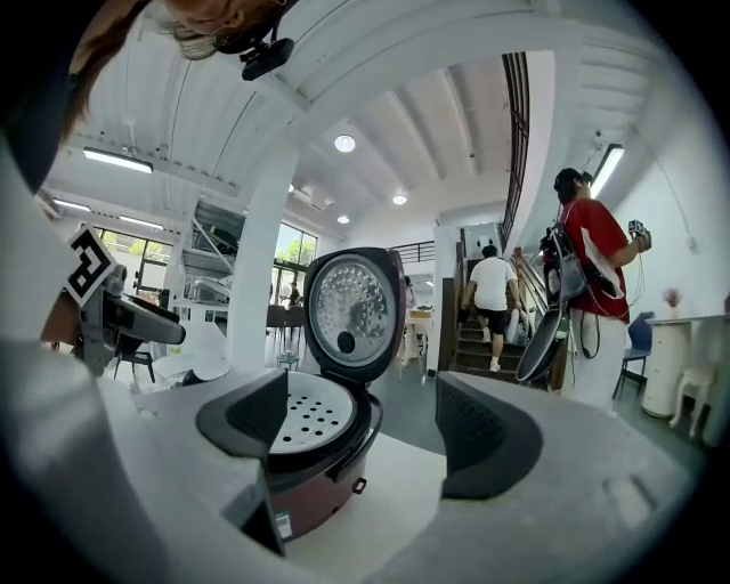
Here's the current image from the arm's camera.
From the camera, how far is the spot at <395, 370> in cm? Answer in a sentence.
From the lens, the spot at <395, 370> is about 228 cm away.
The spot at <484, 201> — depth in cm? Answer in a sentence.
In this image, the depth of the spot at <484, 201> is roughly 471 cm.
Of the spot at <380, 181> and the spot at <400, 402>, which is a longer way from the camera? Answer in a sentence.
Of the spot at <380, 181> and the spot at <400, 402>, the camera is farther from the spot at <380, 181>.
What's the distance to the spot at <252, 317> from the camera position in cm? Answer in a sentence.
The spot at <252, 317> appears at a camera distance of 112 cm.
Estimate the camera's range to the spot at <455, 286>. In cm, please. Answer in a sentence.
The camera sees the spot at <455, 286> at a depth of 207 cm.
how far the spot at <455, 286> from the spot at <400, 402>
In cm, please. Answer in a sentence.
The distance separating the spot at <455, 286> and the spot at <400, 402> is roughly 153 cm.
depth of the spot at <273, 322>
In cm, please. Answer in a sentence.
Seen from the camera, the spot at <273, 322> lies at a depth of 288 cm.
How much is the distance from the spot at <380, 181> to the spot at <273, 322> in cm? Answer in a sentence.
Between the spot at <380, 181> and the spot at <273, 322>, the distance is 556 cm.
